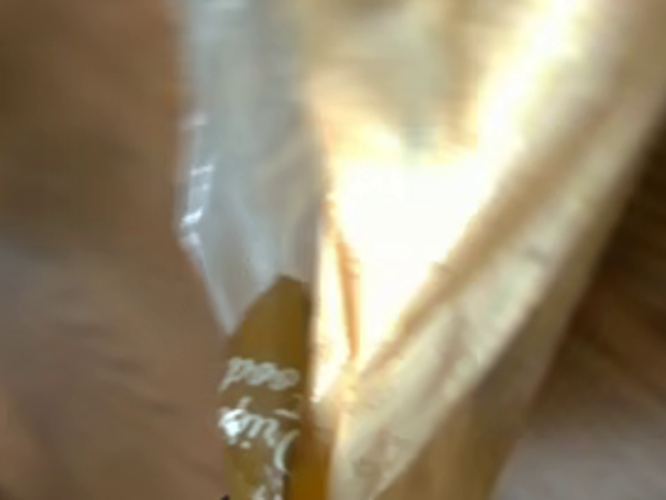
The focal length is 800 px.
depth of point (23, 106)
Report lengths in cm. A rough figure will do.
42 cm
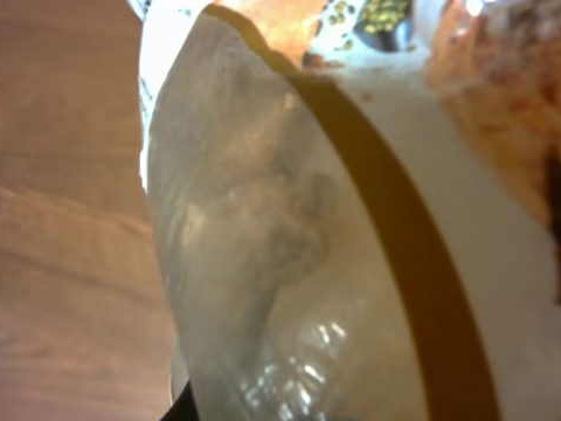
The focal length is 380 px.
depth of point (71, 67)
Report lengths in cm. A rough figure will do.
44 cm
